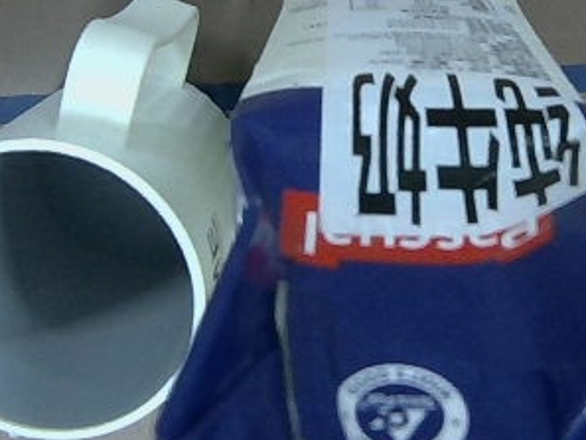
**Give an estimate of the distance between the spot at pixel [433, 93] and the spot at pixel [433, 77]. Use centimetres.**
~0.6cm

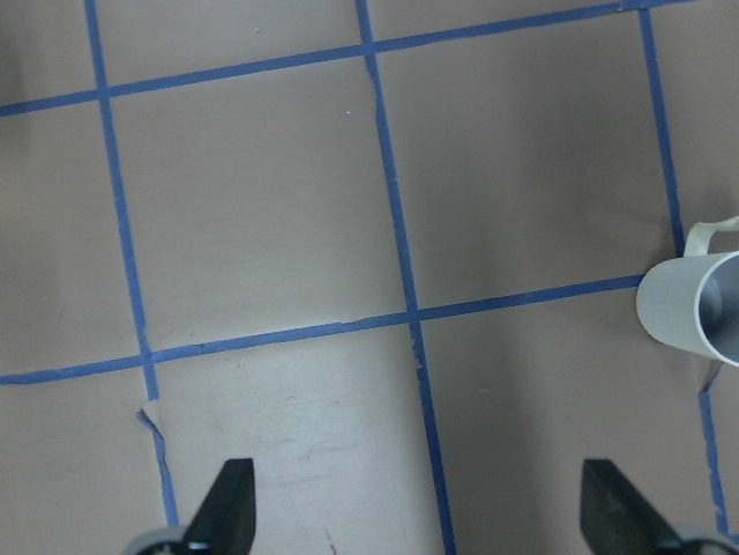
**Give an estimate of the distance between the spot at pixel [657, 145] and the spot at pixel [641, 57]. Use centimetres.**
~7.8cm

